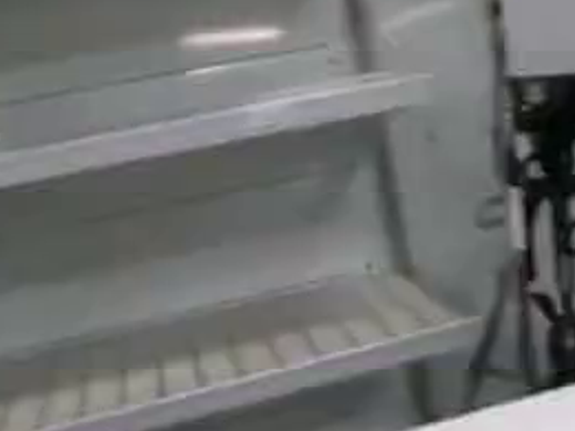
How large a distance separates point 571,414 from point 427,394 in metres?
0.815

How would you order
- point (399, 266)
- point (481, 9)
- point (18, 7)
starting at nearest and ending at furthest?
point (481, 9), point (18, 7), point (399, 266)

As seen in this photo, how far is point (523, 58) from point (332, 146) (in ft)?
1.824

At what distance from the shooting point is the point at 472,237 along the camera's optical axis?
1477mm

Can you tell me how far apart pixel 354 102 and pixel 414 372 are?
635mm

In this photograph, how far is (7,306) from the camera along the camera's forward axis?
128.4cm

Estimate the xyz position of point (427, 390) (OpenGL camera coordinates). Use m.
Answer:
(0.283, -0.352, -1.438)

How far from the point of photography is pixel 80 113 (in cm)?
129.5

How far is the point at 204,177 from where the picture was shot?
1340mm

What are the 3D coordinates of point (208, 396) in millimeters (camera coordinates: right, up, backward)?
(-109, -253, -998)

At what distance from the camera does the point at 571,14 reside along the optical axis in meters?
1.683

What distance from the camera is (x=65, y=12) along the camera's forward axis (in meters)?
1.275

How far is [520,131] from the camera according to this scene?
1.277 metres

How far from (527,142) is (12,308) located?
3.132 feet

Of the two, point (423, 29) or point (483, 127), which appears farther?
point (423, 29)

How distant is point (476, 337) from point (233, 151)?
0.555m

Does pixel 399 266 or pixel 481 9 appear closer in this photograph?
pixel 481 9

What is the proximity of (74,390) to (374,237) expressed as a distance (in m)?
0.637

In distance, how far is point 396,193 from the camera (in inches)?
55.78

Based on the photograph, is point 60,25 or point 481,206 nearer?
point 60,25

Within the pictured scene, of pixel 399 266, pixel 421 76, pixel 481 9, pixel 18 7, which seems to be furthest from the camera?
pixel 399 266

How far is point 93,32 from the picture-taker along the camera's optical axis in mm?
1290

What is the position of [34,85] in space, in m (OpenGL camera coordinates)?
(-0.431, 0.219, -1.274)
